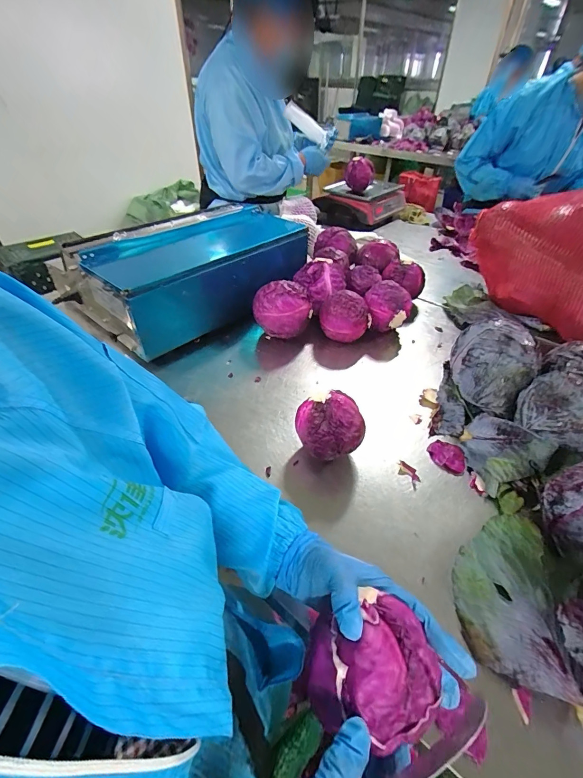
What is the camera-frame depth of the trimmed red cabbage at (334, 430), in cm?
54.0
